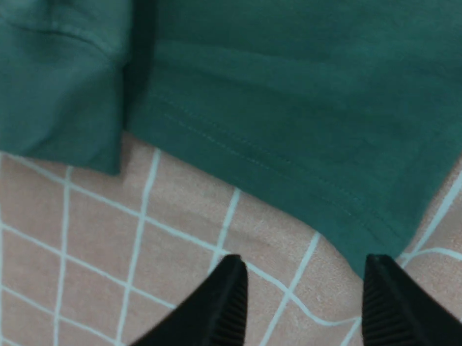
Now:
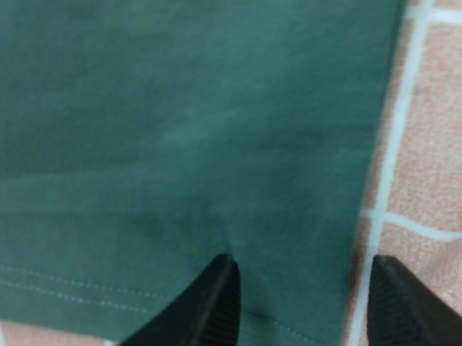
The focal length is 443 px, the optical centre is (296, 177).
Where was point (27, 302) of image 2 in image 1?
[194, 146]
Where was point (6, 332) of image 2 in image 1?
[160, 168]
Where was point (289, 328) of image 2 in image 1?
[381, 210]
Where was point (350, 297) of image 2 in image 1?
[433, 197]
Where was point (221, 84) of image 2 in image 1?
[414, 21]
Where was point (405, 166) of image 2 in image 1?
out of view
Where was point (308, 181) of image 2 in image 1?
[442, 105]
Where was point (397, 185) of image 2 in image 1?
out of view
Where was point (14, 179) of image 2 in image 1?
[232, 51]
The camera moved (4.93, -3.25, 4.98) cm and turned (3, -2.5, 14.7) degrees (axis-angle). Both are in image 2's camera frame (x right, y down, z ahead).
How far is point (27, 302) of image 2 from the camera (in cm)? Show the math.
Match in image 1: (194, 146)
Lens distortion: small
Corrected for the turn = (194, 146) rotated by (-3, 2.5, -14.7) degrees = (213, 193)
Parallax in x = 213 − 27 = 186 px
Pixels from centre = 213 − 296 = -83 px
Depth = (focal length × move right − pixels from centre × move ahead) / parallax = (443 × 4.93 − (-83) × 4.98) / 186 = (2183.99 − (-413.34)) / 186 = 2597.33 / 186 = 14.0 cm
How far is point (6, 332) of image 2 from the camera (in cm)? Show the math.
Match in image 1: (160, 168)
Lens distortion: small
Corrected for the turn = (160, 168) rotated by (-3, 2.5, -14.7) degrees = (185, 223)
Parallax in x = 185 − 6 = 179 px
Pixels from centre = 185 − 296 = -111 px
Depth = (focal length × move right − pixels from centre × move ahead) / parallax = (443 × 4.93 − (-111) × 4.98) / 179 = (2183.99 − (-552.78)) / 179 = 2736.77 / 179 = 15.3 cm
